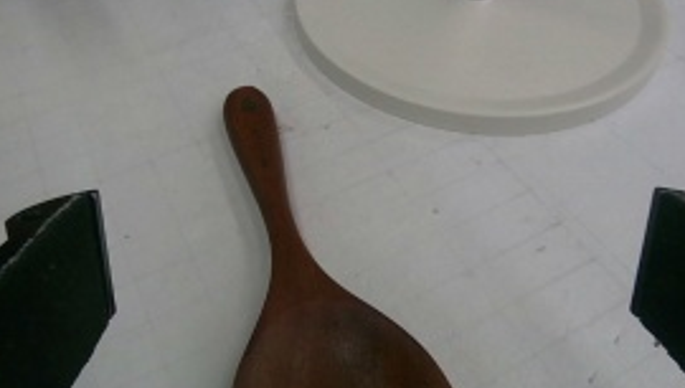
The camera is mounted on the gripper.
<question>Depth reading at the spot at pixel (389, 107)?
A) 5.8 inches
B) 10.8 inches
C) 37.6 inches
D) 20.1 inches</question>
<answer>B</answer>
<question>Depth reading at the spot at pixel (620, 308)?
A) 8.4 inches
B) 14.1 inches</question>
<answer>A</answer>
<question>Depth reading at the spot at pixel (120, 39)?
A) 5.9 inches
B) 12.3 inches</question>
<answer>B</answer>
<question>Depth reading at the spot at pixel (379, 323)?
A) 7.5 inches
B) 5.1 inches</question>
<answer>A</answer>
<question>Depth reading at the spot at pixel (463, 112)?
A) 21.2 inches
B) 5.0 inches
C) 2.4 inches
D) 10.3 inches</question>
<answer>D</answer>
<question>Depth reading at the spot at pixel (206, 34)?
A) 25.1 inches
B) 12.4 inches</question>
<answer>B</answer>
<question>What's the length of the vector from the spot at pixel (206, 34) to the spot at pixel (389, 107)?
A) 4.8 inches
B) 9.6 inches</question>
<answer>A</answer>
